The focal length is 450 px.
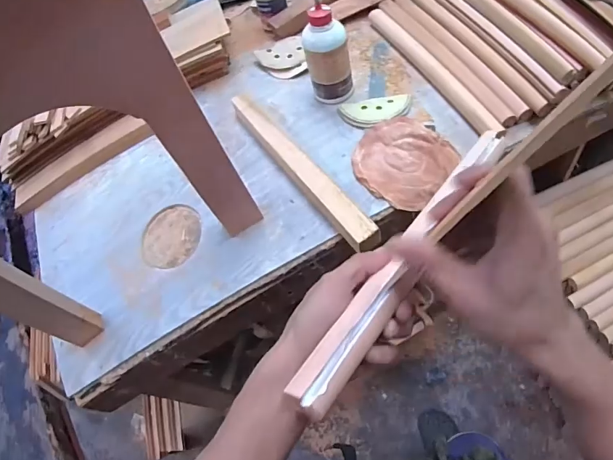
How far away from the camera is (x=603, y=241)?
832 millimetres

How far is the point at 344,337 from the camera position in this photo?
0.318 m

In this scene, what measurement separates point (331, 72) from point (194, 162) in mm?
297

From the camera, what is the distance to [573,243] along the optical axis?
0.837m

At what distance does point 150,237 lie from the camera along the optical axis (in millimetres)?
723

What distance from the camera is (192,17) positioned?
2.731 ft

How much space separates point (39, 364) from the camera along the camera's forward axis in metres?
1.161

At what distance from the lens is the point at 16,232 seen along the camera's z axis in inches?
87.27

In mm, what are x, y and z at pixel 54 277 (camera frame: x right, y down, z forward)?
(-483, 69, 748)

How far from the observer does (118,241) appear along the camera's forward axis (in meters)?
0.736

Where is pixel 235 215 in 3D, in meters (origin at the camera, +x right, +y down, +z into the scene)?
(-0.103, -0.022, 0.644)

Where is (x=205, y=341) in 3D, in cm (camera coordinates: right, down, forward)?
(-16.5, 17.1, 68.5)

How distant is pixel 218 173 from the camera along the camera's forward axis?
555 mm
